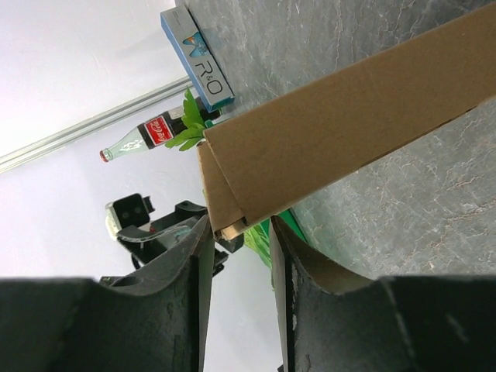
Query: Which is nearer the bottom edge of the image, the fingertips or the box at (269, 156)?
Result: The fingertips.
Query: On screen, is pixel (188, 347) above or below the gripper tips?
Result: Below.
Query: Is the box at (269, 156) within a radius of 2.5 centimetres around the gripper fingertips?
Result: No.
